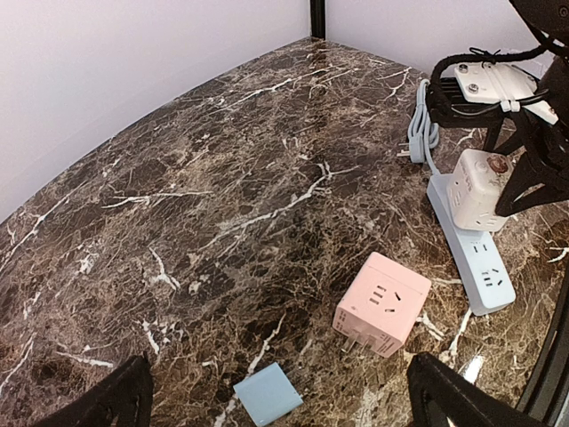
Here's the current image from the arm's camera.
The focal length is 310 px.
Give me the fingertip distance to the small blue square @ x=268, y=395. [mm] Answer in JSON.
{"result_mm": 146}

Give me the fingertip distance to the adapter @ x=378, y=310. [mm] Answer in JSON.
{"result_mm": 142}

